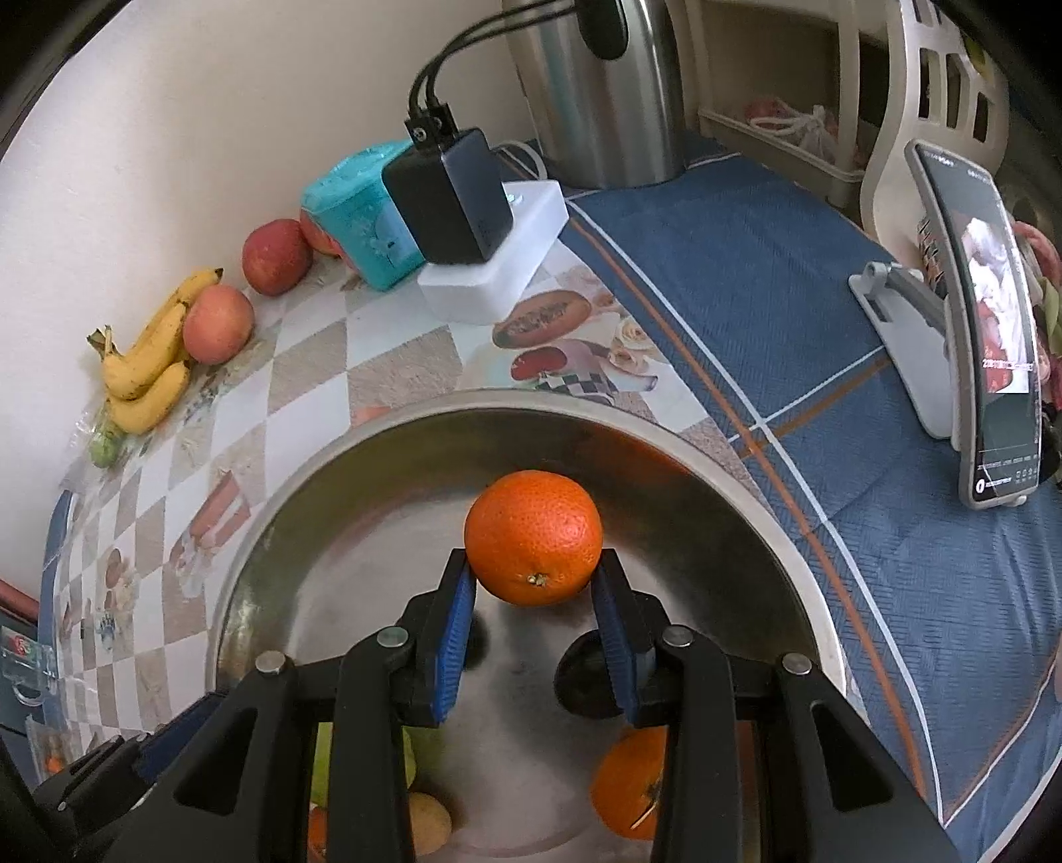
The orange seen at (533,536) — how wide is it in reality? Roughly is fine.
38 millimeters.

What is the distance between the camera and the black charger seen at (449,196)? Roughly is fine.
152 millimeters.

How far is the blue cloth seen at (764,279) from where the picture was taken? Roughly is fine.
181 millimeters.

